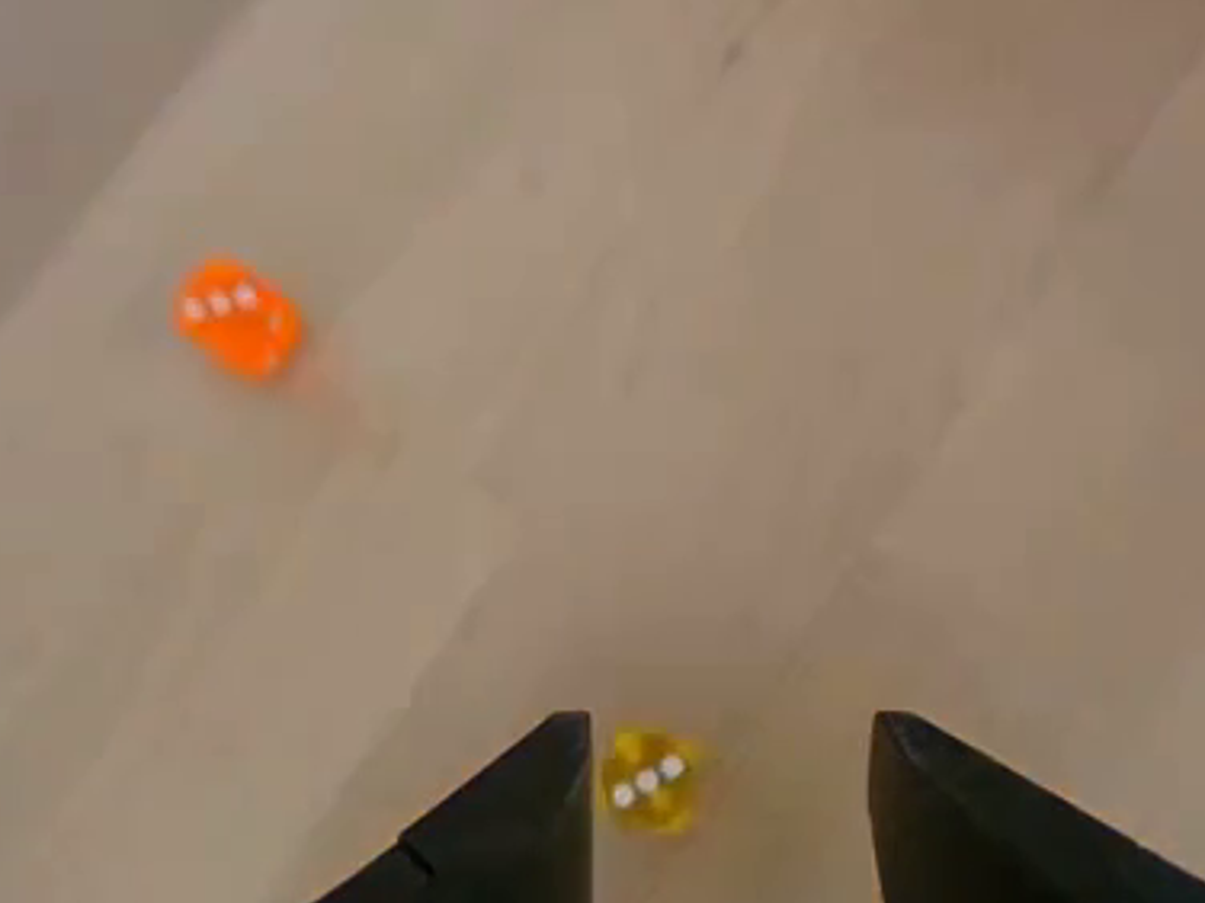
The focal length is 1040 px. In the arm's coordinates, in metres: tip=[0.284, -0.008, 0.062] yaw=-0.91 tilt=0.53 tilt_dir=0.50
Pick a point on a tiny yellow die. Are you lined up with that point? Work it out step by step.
Tiny yellow die: pixel (655, 779)
Where the gripper would land: (663, 761)
Offset right in the picture ~ -0.002 m
Offset up in the picture ~ -0.002 m
Picture right, in the arm's axes = (cos(yaw), sin(yaw)) = (cos(-0.91), sin(-0.91)) = (0.614, -0.790)
Picture up, in the arm's axes = (-sin(yaw), cos(yaw)) = (0.790, 0.614)
Move = offset right * picture right + offset up * picture up = -0.002 * (0.614, -0.790) + (-0.002) * (0.790, 0.614) = (-0.003, 0.000) m
New position = tip + move = (0.284, -0.008) + (-0.003, 0.000) = (0.281, -0.008) m
Distance to move = sqrt((-0.003)**2 + 0.000**2) = 0.003 m
Lined up (within 0.02 m)? 0.003 < 0.02, so yes
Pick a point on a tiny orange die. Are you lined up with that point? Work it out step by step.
Tiny orange die: pixel (235, 318)
Where the gripper would land: (663, 761)
Offset right in the picture ~ -0.066 m
Offset up in the picture ~ 0.068 m
Picture right, in the arm's axes = (cos(yaw), sin(yaw)) = (cos(-0.91), sin(-0.91)) = (0.614, -0.790)
Picture up, in the arm's axes = (-sin(yaw), cos(yaw)) = (0.790, 0.614)
Move = offset right * picture right + offset up * picture up = -0.066 * (0.614, -0.790) + 0.068 * (0.790, 0.614) = (0.013, 0.094) m
New position = tip + move = (0.284, -0.008) + (0.013, 0.094) = (0.297, 0.086) m
Distance to move = sqrt(0.013**2 + 0.094**2) = 0.095 m
Lined up (within 0.02 m)? 0.095 >= 0.02, so no
